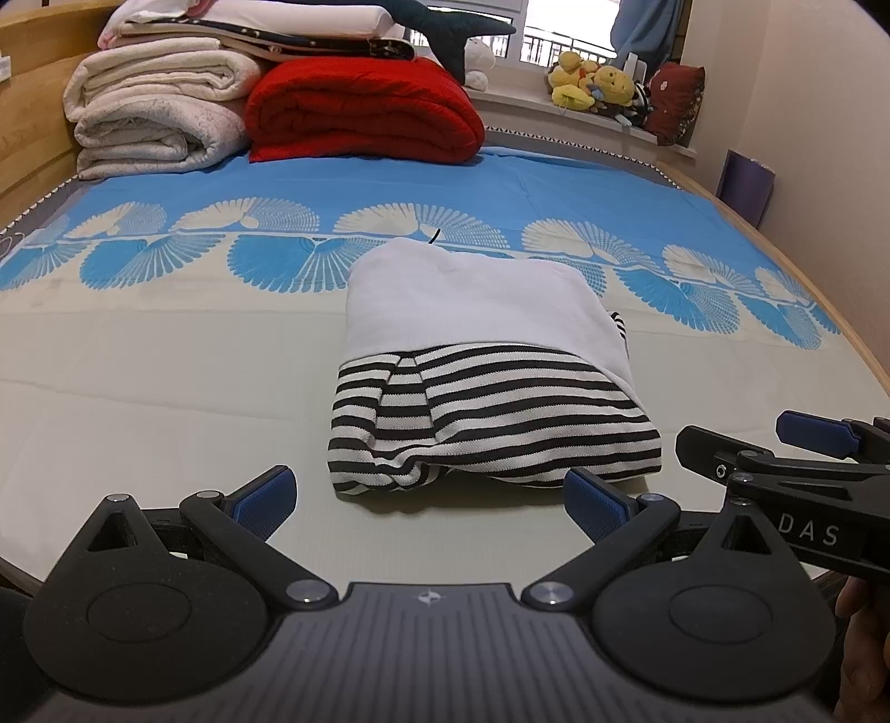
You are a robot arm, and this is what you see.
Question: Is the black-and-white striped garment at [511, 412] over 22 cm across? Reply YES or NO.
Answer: NO

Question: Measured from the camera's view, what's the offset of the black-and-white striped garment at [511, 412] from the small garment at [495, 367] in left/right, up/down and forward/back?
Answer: right: 0.9 cm / down: 3.1 cm / back: 1.4 cm

